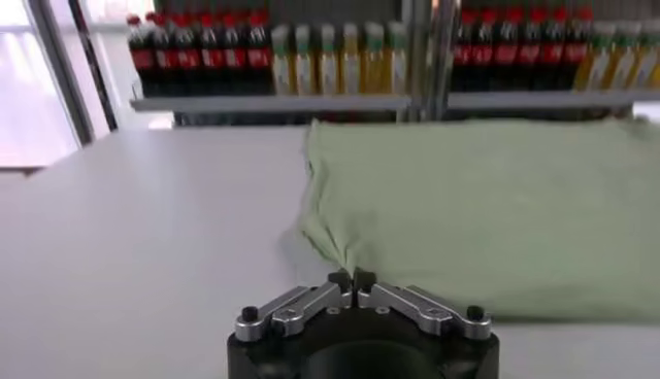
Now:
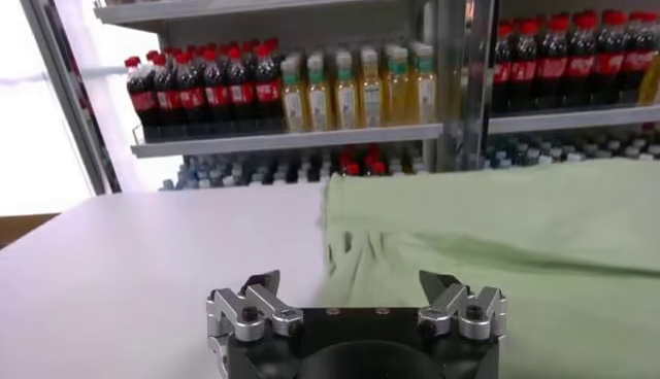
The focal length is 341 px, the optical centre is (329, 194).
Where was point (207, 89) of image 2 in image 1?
[204, 51]
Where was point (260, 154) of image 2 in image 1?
[248, 117]
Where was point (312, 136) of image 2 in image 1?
[297, 100]
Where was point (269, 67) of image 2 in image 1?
[261, 35]
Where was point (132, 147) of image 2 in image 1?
[131, 102]
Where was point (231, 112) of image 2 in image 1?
[224, 74]
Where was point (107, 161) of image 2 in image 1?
[108, 114]
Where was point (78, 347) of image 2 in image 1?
[145, 207]
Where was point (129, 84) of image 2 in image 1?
[130, 42]
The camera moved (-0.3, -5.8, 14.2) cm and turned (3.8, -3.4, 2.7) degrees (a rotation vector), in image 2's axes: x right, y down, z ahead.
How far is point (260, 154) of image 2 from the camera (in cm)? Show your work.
In image 1: (248, 117)
Lens distortion: small
Without the rotation = (248, 117) rotated by (-3.8, 3.4, -2.7) degrees = (267, 145)
Parallax in y = 145 - 154 = -9 px, too small to triangulate
Depth by eye: about 120.6 cm
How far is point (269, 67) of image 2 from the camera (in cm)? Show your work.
In image 1: (261, 35)
Lens distortion: small
Without the rotation = (261, 35) rotated by (-3.8, 3.4, -2.7) degrees = (277, 66)
Parallax in x = 277 - 269 = 8 px, too small to triangulate
Depth by eye: about 89.8 cm
